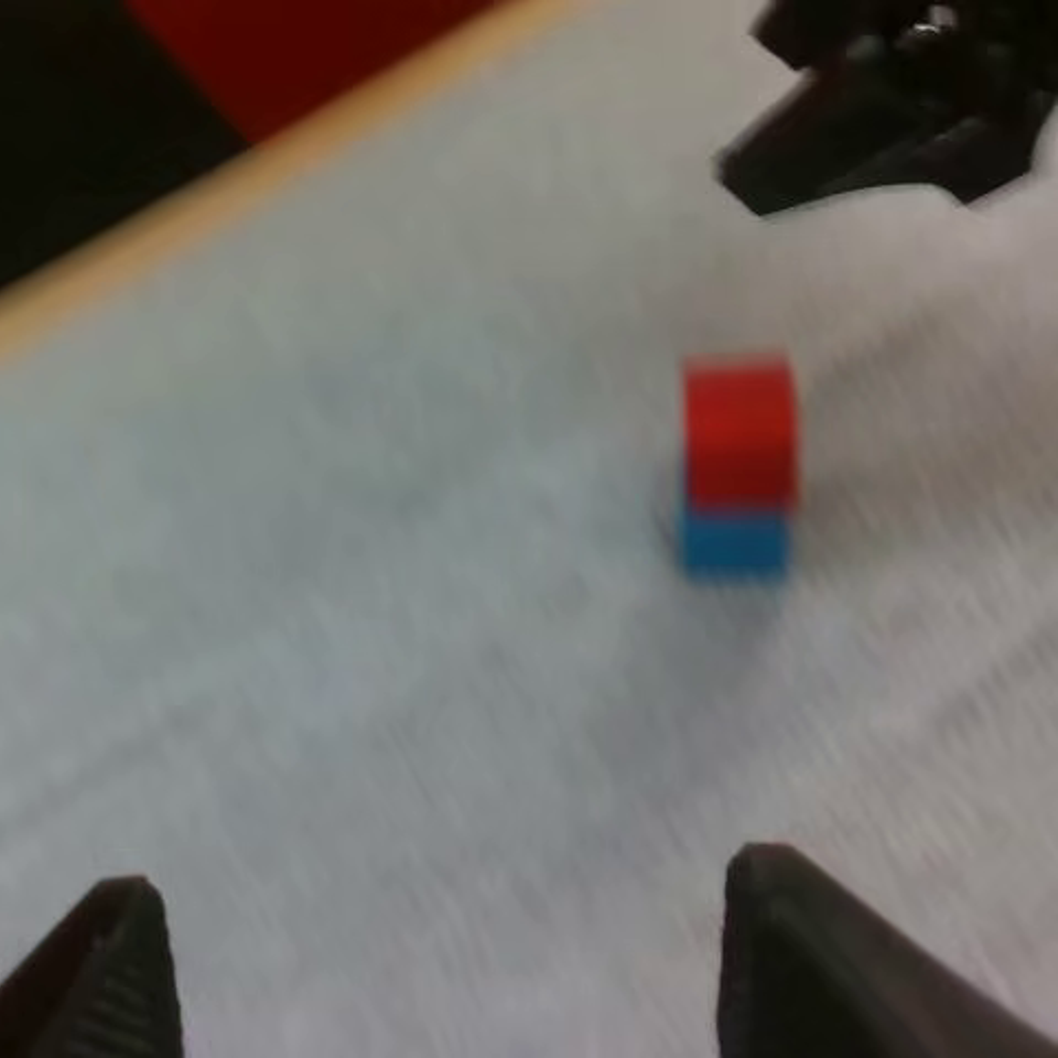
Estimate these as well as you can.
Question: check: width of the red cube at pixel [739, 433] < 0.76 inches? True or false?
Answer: false

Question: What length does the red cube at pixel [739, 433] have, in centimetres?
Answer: 5.8

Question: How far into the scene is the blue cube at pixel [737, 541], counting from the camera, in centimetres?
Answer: 51.7

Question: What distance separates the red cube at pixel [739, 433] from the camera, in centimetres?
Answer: 48.8

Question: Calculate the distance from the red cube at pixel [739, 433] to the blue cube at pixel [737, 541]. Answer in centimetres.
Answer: 4.9

